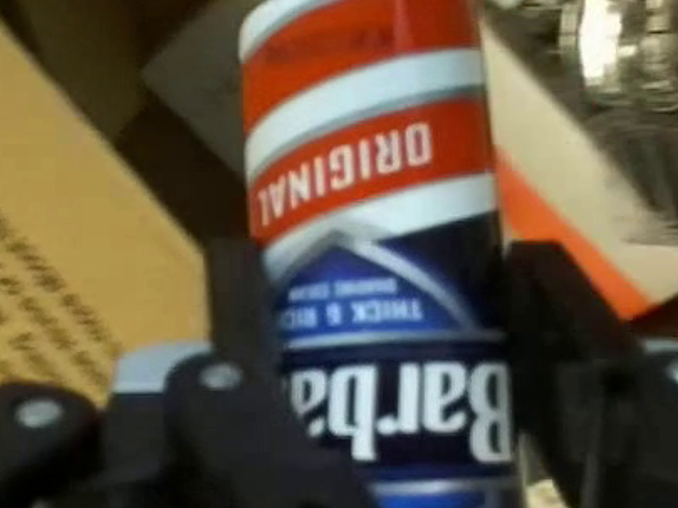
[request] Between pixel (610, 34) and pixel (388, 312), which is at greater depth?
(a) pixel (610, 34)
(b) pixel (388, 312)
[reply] a
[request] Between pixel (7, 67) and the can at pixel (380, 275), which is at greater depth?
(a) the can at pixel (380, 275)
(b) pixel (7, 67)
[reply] b
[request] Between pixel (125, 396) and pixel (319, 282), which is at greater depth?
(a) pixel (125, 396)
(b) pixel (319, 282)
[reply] b
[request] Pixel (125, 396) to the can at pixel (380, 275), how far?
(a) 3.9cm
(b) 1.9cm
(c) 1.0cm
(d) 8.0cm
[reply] a
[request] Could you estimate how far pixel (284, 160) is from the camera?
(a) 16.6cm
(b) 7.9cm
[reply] a
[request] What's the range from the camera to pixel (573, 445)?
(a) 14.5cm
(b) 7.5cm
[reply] a
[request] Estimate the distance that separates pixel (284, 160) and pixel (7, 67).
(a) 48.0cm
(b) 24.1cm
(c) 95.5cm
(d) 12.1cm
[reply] d
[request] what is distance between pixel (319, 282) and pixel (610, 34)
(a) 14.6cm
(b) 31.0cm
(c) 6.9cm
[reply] b
